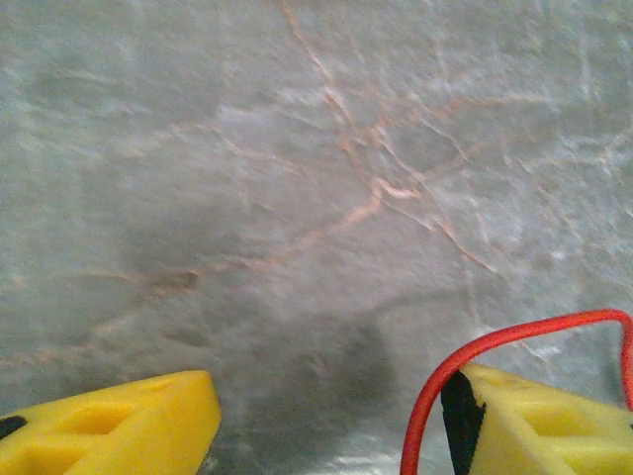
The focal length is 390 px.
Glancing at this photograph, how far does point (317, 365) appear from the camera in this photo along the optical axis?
102mm

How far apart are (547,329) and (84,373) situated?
0.405ft

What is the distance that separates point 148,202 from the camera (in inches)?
3.59

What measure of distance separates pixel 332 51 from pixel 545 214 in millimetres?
84

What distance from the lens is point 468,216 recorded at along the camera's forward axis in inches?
4.58

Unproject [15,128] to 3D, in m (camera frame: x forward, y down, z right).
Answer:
(0.084, -0.024, -0.065)

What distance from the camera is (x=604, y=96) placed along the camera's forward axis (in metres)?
0.134

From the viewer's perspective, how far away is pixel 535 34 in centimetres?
12.6

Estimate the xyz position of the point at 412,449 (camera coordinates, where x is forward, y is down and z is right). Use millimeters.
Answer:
(85, 47, 22)

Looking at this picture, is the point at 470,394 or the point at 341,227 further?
the point at 341,227

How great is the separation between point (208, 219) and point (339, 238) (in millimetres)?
35

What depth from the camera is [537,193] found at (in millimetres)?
124

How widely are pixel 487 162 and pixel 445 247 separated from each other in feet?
0.100

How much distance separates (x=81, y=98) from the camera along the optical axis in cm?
8.8

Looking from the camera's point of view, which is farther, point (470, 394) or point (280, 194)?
point (280, 194)

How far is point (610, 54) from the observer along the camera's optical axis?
0.135 m

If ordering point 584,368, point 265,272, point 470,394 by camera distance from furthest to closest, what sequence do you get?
point 584,368 → point 265,272 → point 470,394
